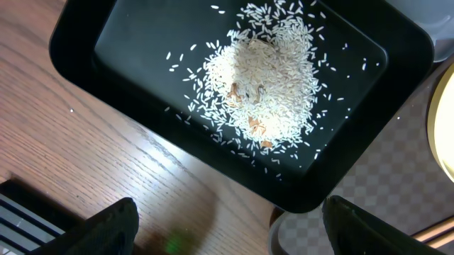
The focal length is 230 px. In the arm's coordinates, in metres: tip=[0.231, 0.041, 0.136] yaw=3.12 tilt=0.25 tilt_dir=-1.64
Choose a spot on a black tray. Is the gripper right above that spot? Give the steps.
Black tray: at (109, 52)
Spot straight below the gripper: (226, 131)
Gap right in the image ≈ -0.113 m
Gap up in the image ≈ 0.078 m
Image right, in the arm's axes = (cos(yaw), sin(yaw)) = (cos(3.12), sin(3.12)) = (-1.000, 0.022)
Image up, in the arm's axes = (-sin(yaw), cos(yaw)) = (-0.022, -1.000)
Move = gap right × image right + gap up × image up = -0.113 × (-1.000, 0.022) + 0.078 × (-0.022, -1.000) = (0.111, -0.080) m
Goal = tip + move = (0.231, 0.041) + (0.111, -0.080) = (0.342, -0.039) m
Distance to move = √(0.111² + (-0.080)²) = 0.137 m
Lined up (within 0.02 m)? 0.137 ≥ 0.02, so no
